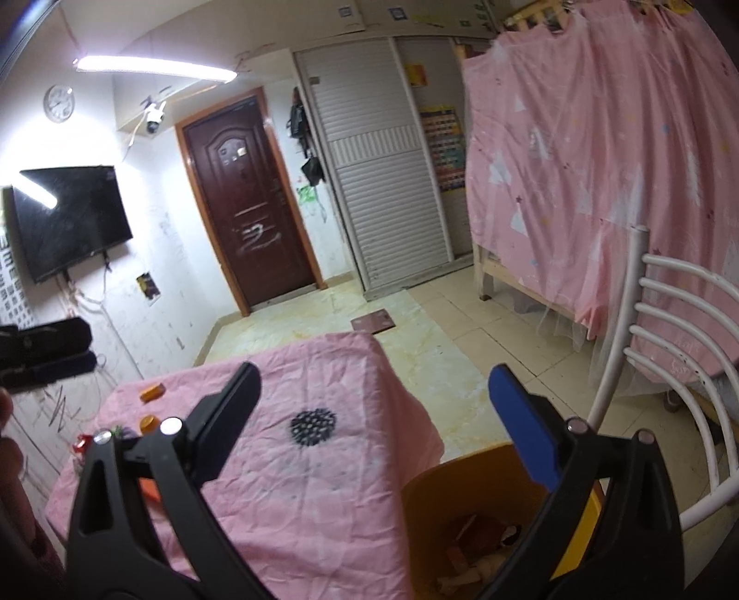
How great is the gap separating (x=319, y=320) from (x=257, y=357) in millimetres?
1800

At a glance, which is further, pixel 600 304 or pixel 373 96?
pixel 373 96

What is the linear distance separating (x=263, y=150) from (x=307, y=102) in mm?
886

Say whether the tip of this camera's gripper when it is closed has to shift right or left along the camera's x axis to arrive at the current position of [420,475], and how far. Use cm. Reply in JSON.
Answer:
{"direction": "right", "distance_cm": 5.3}

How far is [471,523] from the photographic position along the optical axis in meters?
0.32

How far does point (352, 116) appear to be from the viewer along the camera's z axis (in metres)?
1.71

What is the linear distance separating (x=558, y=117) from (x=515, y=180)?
0.39m

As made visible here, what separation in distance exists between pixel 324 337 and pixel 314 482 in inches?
8.32

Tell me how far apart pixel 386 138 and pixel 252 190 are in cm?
134.3

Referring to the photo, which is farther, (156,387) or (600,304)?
(600,304)

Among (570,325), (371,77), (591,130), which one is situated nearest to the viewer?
(591,130)

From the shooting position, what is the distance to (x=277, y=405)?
11.44 inches

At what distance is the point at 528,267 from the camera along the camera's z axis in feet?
3.99

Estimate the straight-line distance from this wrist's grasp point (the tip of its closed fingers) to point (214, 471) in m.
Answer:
0.09

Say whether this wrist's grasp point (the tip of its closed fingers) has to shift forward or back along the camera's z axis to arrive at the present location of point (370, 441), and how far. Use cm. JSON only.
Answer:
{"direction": "forward", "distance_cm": 9.8}

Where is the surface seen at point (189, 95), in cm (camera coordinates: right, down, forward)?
(-142.8, -151.5, 144.8)

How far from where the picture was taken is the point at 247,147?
87.40 inches

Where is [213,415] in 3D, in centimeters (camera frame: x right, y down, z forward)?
(-4.9, 3.8, 7.1)

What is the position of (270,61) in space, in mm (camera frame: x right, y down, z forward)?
(-774, -1712, 1495)

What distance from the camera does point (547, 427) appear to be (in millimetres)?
64

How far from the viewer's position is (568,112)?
749mm

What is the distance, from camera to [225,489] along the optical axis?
7.56 inches

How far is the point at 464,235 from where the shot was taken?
88.80 inches

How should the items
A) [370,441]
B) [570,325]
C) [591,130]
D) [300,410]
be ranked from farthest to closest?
[570,325] → [591,130] → [300,410] → [370,441]

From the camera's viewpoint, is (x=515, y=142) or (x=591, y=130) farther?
(x=515, y=142)

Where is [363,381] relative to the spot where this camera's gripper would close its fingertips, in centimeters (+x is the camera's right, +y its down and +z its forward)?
(-1.3, 6.2, 17.1)

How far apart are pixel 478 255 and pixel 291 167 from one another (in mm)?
1741
